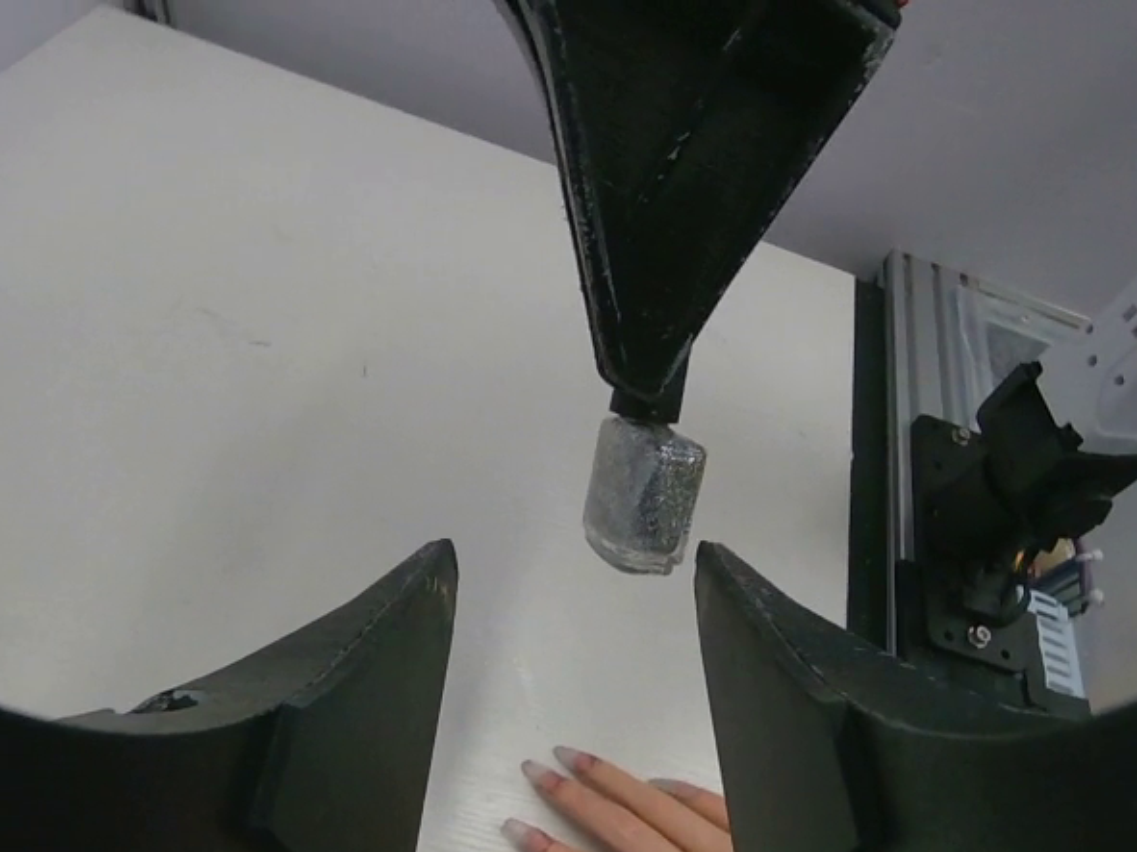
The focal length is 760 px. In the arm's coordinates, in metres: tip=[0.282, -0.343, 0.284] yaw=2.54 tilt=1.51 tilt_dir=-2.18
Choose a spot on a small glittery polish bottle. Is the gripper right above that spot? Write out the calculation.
Small glittery polish bottle: pixel (645, 497)
Spot straight below the gripper: (447, 826)
Error right in the picture ≈ 0.014 m
Error up in the picture ≈ 0.015 m
Picture right, in the arm's axes = (cos(yaw), sin(yaw)) = (cos(2.54), sin(2.54)) = (-0.824, 0.566)
Picture up, in the arm's axes = (-sin(yaw), cos(yaw)) = (-0.566, -0.824)
Move = error right × picture right + error up × picture up = 0.014 × (-0.824, 0.566) + 0.015 × (-0.566, -0.824) = (-0.020, -0.004) m
New position = tip + move = (0.282, -0.343) + (-0.020, -0.004) = (0.262, -0.347) m
Length of the move = √((-0.020)² + (-0.004)²) = 0.02040 m
Lined up (within 0.02 m)? 0.02040 ≥ 0.02, so no
